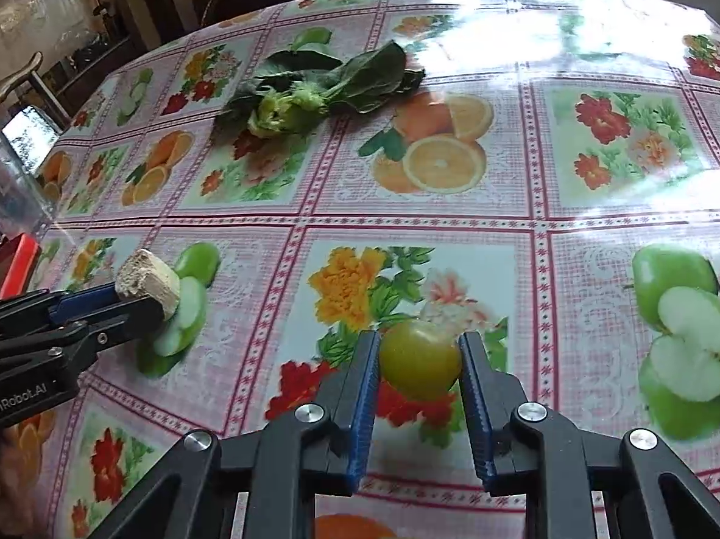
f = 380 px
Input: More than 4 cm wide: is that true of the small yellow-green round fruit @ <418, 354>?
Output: No.
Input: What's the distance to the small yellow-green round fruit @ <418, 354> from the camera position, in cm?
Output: ~10.5 cm.
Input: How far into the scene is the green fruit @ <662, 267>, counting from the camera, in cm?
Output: ~13.9 cm.
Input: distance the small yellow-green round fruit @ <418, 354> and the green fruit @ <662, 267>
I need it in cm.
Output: ~11.4 cm.
